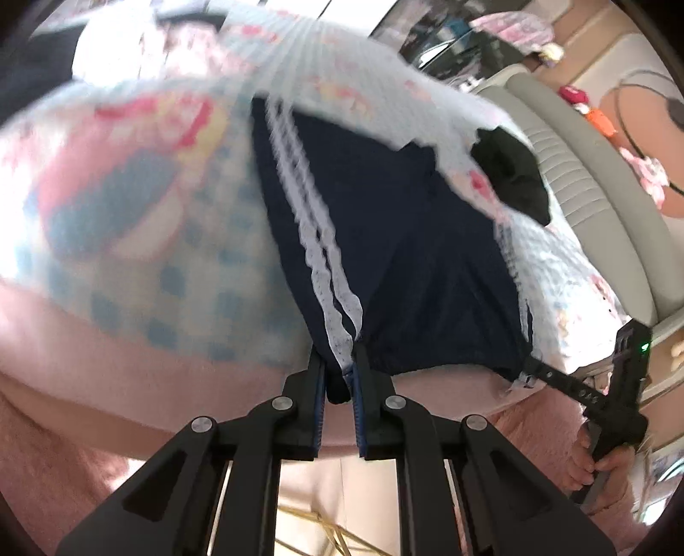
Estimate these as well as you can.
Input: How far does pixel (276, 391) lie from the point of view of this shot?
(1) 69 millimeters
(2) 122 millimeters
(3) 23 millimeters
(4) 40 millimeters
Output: 2
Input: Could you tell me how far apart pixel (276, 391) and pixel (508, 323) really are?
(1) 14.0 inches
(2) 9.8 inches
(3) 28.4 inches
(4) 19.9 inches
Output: 2
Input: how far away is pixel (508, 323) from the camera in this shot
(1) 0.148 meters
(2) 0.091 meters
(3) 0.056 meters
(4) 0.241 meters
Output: 4
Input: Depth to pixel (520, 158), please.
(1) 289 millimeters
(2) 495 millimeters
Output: 2
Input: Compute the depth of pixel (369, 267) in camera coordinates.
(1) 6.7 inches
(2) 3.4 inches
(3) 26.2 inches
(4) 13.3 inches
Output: 1
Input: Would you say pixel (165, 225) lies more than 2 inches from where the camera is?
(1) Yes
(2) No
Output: 1
